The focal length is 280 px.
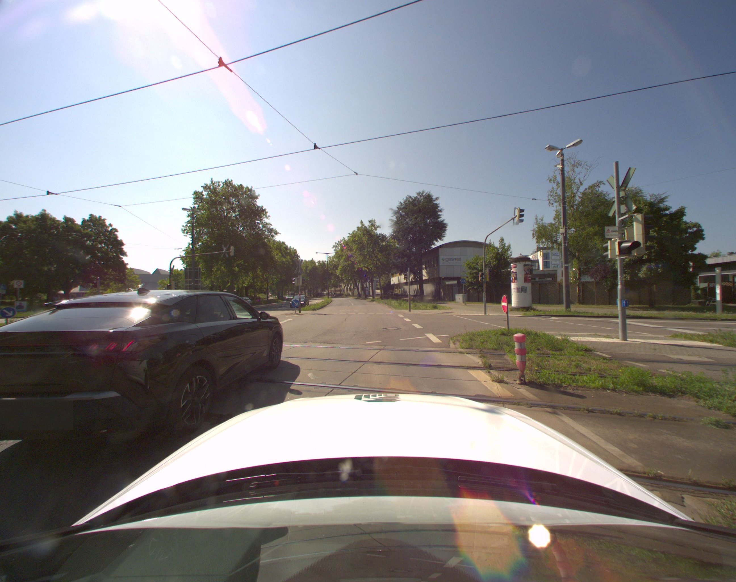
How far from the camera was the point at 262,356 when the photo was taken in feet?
17.0

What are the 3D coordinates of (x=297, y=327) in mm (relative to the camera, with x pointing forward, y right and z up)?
(11788, -3232, -1612)

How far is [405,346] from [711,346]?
25.1 feet

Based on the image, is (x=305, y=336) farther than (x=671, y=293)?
No

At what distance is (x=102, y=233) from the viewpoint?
1514 inches

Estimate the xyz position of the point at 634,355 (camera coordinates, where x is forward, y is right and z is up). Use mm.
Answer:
(6295, 5974, -1479)

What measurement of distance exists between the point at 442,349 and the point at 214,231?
38032mm

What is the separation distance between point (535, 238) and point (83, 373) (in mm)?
29247

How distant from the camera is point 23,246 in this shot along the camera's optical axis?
31.5 m

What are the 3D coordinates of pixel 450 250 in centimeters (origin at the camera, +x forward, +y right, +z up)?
(4490, 1258, 622)

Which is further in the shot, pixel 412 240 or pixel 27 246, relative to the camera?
pixel 412 240

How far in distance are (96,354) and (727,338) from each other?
12840 millimetres

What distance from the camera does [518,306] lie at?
71.3 feet

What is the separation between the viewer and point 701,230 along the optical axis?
1908 cm

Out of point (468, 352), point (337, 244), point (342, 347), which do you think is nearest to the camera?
point (468, 352)

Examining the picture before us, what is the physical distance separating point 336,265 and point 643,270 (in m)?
63.7

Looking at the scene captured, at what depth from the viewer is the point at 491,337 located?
25.9 feet

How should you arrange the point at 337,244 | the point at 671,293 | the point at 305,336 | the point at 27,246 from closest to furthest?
the point at 305,336 → the point at 671,293 → the point at 27,246 → the point at 337,244

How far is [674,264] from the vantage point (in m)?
19.8

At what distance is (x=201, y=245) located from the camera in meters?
36.3

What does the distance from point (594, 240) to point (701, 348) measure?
20.8 m

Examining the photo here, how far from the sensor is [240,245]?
37.0 meters

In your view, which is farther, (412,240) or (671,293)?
(412,240)
